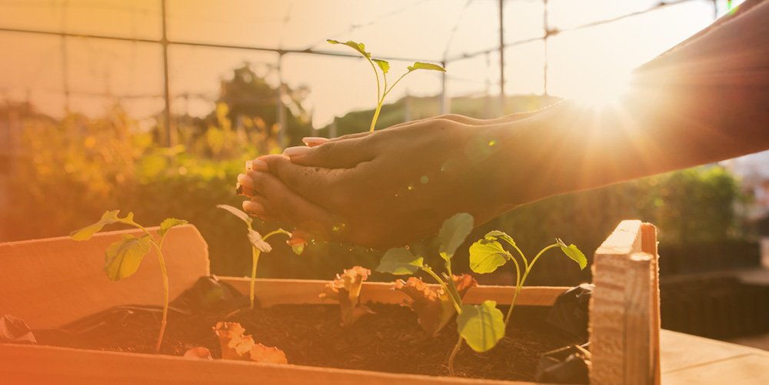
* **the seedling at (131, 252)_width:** 8.2 cm
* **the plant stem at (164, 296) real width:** 0.3 cm
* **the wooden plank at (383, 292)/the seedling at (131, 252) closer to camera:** the seedling
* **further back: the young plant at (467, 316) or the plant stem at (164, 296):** the plant stem
